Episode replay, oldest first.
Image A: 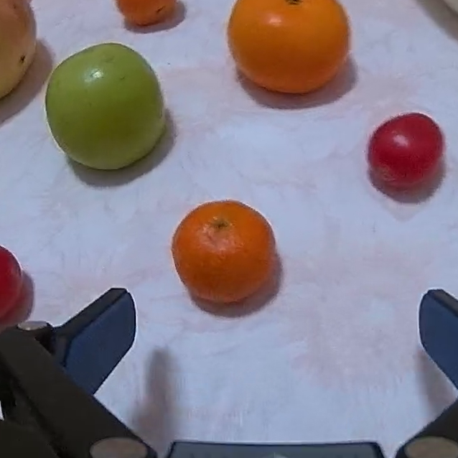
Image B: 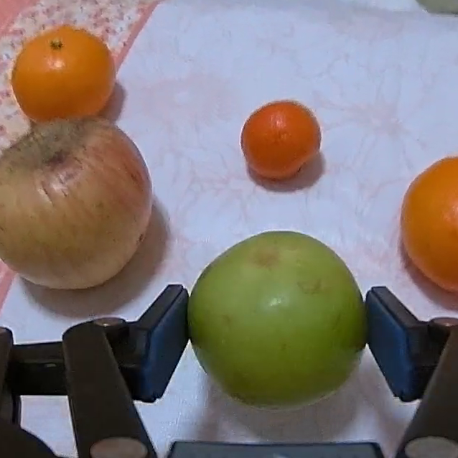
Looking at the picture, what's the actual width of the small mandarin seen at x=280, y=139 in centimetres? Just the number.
4
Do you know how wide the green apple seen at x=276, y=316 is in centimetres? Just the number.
4
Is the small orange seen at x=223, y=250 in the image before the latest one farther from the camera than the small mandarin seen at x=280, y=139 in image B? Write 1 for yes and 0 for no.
0
